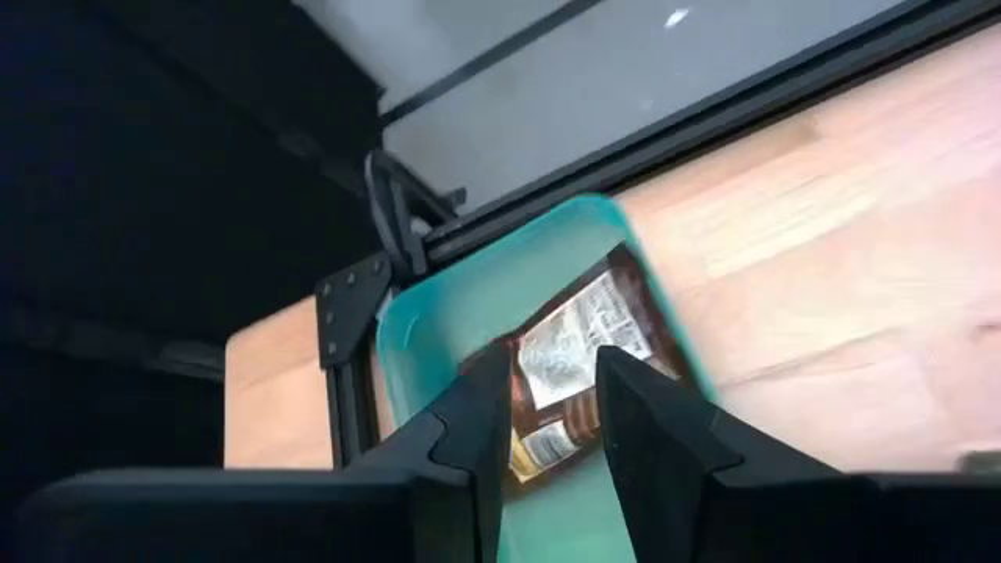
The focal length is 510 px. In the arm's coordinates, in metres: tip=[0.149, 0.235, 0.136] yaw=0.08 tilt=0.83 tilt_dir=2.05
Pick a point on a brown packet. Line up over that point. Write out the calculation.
Brown packet: at (602, 311)
Spot straight below the gripper: (651, 439)
Gap right in the image ≈ -0.006 m
Gap up in the image ≈ 0.045 m
Image right, in the arm's axes = (cos(yaw), sin(yaw)) = (cos(0.08), sin(0.08)) = (0.997, 0.080)
Image up, in the arm's axes = (-sin(yaw), cos(yaw)) = (-0.080, 0.997)
Move = gap right × image right + gap up × image up = -0.006 × (0.997, 0.080) + 0.045 × (-0.080, 0.997) = (-0.010, 0.044) m
Goal = tip + move = (0.149, 0.235) + (-0.010, 0.044) = (0.139, 0.279) m
Length of the move = √((-0.010)² + 0.044²) = 0.045 m
Lined up before the move (within 0.02 m)? 0.045 ≥ 0.02, so no
